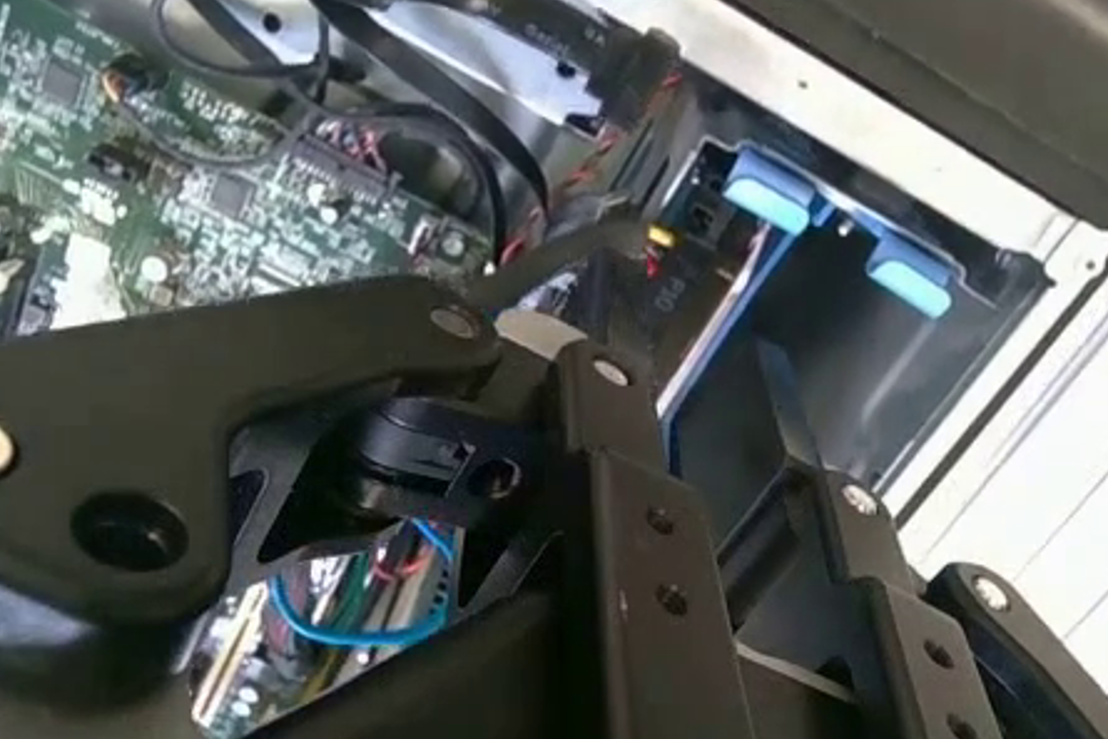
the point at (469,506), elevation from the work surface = 236 mm
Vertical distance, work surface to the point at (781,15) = 160 mm
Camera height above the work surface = 327 mm
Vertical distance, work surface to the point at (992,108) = 160 mm
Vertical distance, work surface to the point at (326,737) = 279 mm
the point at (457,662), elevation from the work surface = 268 mm
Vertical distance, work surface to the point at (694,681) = 269 mm
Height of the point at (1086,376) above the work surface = 0 mm
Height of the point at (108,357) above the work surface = 256 mm
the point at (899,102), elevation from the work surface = 159 mm
